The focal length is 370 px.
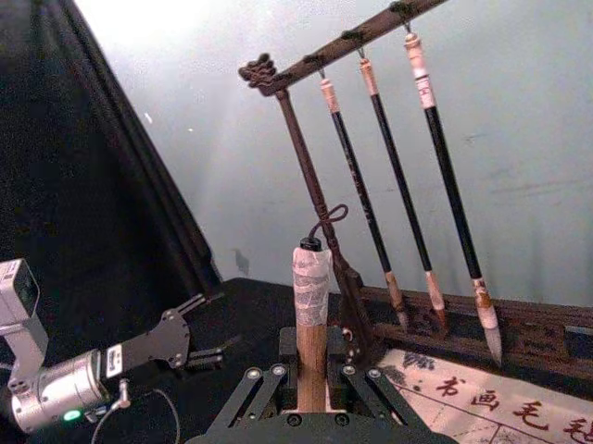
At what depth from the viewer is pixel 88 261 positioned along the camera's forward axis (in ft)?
2.871

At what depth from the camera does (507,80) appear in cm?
32.2

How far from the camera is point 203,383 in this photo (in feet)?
1.783

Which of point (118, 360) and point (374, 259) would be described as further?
point (374, 259)

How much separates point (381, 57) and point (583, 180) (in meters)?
0.228

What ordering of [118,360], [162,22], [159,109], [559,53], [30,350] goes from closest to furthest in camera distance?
[559,53]
[30,350]
[118,360]
[162,22]
[159,109]

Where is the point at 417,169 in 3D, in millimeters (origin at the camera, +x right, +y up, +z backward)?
(144, 62, -427)

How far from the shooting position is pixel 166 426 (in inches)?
18.91

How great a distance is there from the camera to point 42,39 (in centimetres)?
85.6

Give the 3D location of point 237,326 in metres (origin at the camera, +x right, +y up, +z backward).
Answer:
(-0.106, -0.197, -0.683)

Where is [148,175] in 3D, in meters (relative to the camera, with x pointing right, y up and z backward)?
(-0.376, 0.122, -0.941)

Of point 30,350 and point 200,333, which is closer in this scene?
point 30,350

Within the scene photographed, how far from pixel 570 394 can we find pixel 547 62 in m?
0.280

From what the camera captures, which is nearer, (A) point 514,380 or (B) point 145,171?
(A) point 514,380

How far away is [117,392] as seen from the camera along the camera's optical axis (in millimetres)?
382

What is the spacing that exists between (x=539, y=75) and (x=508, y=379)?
276 mm

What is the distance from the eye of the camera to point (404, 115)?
0.408 metres

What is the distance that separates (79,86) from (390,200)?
833mm

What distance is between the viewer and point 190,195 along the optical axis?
932 mm

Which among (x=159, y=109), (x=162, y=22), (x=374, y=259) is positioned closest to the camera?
(x=374, y=259)

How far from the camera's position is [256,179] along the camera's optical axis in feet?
2.268

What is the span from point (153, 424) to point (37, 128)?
721 mm

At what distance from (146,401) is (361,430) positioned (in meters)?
0.563
